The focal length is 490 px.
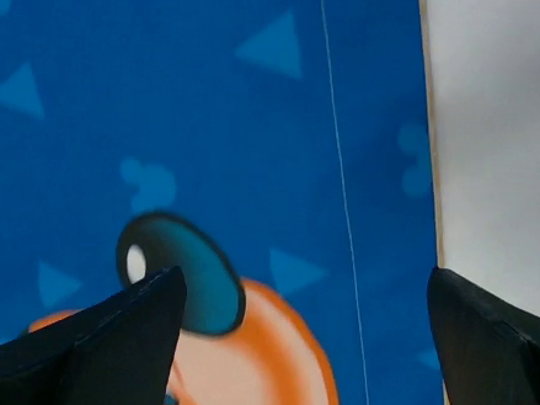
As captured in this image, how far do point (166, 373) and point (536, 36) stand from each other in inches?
7.31

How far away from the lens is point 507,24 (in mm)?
190

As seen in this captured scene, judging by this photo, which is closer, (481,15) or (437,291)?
(437,291)

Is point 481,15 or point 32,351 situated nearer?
point 32,351

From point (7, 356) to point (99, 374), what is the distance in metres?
0.018

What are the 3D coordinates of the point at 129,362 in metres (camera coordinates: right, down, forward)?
(-0.031, 0.036, 0.111)

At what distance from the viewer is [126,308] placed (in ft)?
0.363

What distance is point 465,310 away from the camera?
11.2 centimetres

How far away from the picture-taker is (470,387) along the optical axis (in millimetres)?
109

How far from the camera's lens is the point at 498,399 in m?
0.092

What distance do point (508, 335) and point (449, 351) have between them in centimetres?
4.1

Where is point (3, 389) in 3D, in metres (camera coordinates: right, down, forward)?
(-0.036, 0.025, 0.067)

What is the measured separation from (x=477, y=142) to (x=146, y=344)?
160 mm

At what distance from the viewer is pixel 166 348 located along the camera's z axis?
0.452 ft

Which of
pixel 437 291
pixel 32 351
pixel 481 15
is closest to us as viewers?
pixel 32 351

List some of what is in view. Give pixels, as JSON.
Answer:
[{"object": "placemat", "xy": [160, 101]}]

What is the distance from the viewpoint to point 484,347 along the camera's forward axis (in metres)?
0.100

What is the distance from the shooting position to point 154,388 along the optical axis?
0.416ft
